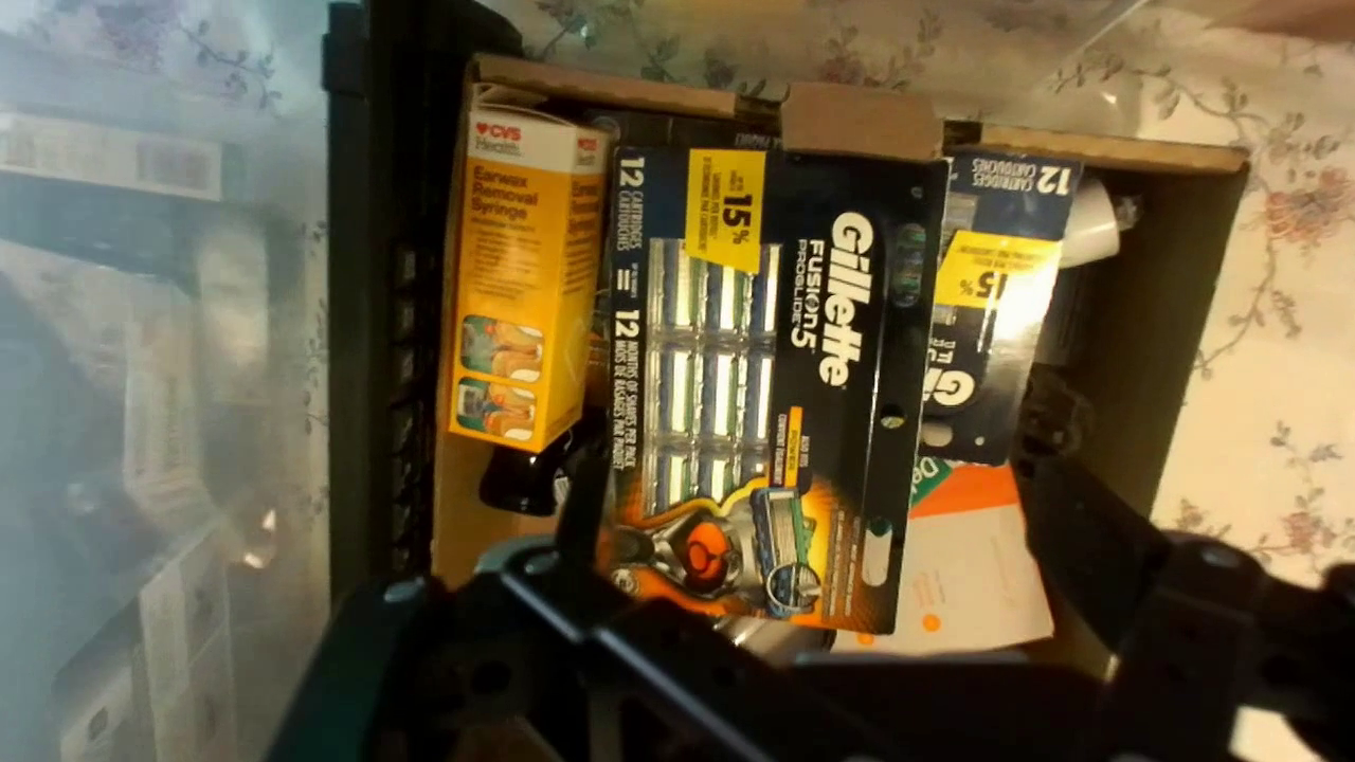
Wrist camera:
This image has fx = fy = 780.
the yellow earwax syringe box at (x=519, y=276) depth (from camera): 302 millimetres
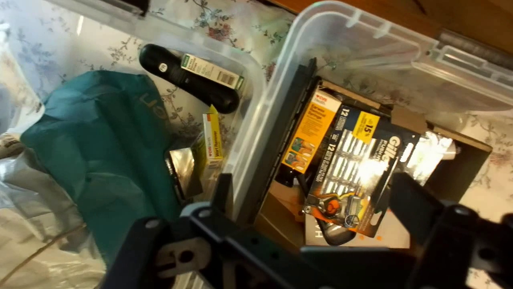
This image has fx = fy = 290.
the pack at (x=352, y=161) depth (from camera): 492 millimetres
